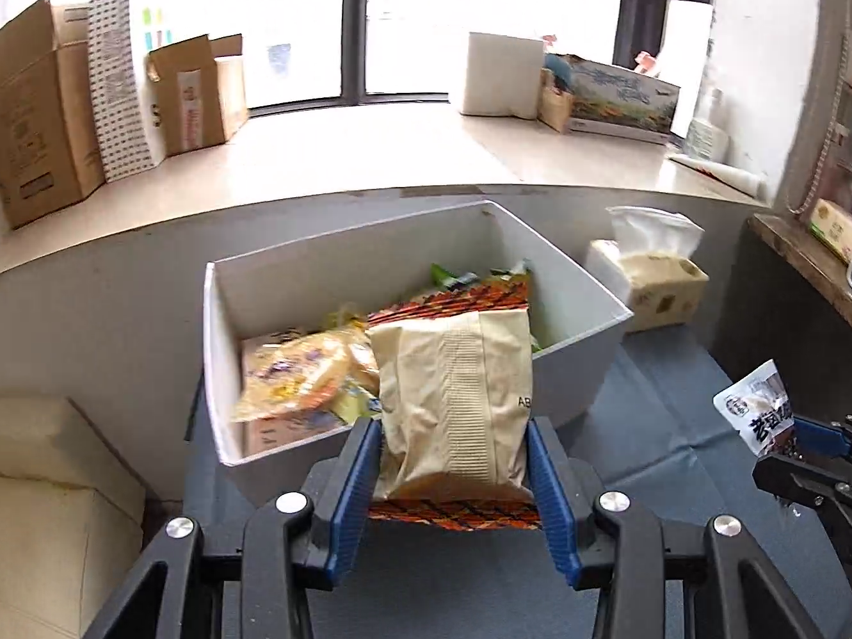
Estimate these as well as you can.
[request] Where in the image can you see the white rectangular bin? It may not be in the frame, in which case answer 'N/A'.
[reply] [582, 367]
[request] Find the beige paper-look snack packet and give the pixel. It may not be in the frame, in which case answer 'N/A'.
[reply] [454, 387]
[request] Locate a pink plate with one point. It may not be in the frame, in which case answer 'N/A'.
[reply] N/A
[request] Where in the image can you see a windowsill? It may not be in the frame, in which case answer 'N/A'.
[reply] [346, 151]
